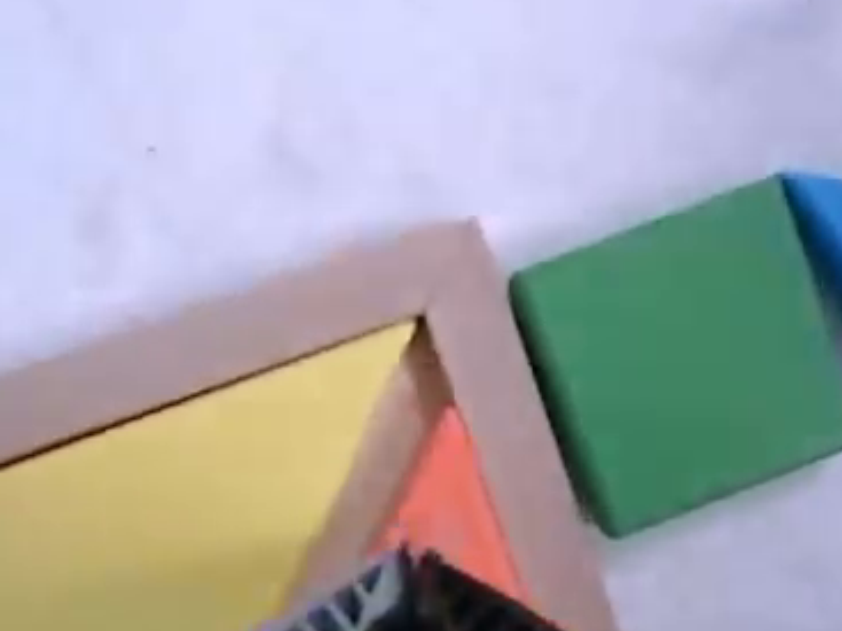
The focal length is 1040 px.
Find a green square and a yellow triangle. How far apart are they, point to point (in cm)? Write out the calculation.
Green square: at (684, 359), depth ≈ 12.2 cm
Yellow triangle: at (10, 616), depth ≈ 11.8 cm
Difference in the image plane ≈ 8.3 cm
Depth difference = 12.2 − 11.8 = 0.4 cm
Total distance = √(difference in the image plane² + depth difference²) = √(8.3² + 0.4²) = 8.3 cm
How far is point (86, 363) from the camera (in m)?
0.119
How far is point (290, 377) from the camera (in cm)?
11.9
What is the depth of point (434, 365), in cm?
12.5
